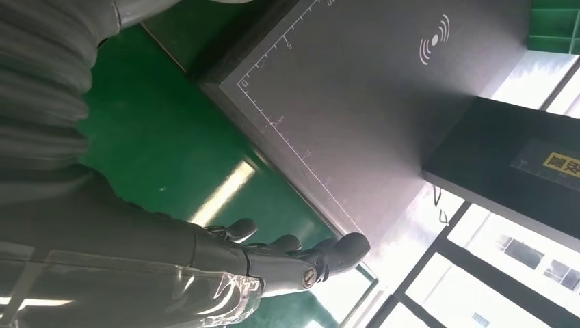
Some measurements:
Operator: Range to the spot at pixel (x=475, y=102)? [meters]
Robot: The depth is 0.35 m.
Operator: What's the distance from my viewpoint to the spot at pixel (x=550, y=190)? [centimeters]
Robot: I'd say 28 cm.
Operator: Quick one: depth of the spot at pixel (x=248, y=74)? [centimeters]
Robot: About 17 cm.
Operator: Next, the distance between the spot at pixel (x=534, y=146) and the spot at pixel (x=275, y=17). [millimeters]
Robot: Estimated: 297 mm.
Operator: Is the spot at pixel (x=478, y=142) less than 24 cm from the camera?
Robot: No
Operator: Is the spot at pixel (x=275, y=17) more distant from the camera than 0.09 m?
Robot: Yes
